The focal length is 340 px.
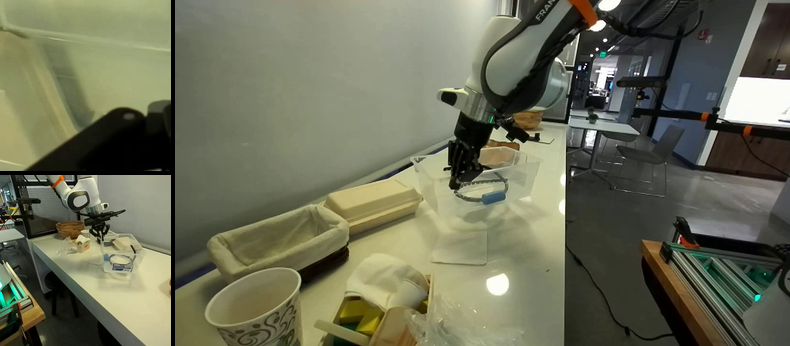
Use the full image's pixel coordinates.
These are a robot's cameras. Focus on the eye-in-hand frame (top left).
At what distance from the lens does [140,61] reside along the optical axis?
0.320 m

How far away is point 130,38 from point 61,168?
0.227 metres

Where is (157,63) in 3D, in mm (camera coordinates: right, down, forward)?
(68, -21, 314)

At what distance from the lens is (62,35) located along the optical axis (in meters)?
0.336

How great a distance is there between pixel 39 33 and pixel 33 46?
0.015m

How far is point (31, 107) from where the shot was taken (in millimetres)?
321

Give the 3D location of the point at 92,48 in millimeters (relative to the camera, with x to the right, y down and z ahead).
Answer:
(8, -36, 332)

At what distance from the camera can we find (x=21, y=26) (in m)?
0.346

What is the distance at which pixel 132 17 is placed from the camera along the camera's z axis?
0.975ft

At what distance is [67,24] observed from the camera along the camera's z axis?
1.073 feet

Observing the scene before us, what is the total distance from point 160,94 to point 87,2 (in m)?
0.114

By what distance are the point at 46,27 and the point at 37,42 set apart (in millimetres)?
21

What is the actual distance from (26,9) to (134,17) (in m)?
0.108

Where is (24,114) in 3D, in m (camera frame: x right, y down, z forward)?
(-0.053, 0.025, 0.314)

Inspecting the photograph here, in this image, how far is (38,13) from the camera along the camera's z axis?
0.331 metres

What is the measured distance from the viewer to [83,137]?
0.369ft

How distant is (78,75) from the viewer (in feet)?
1.172
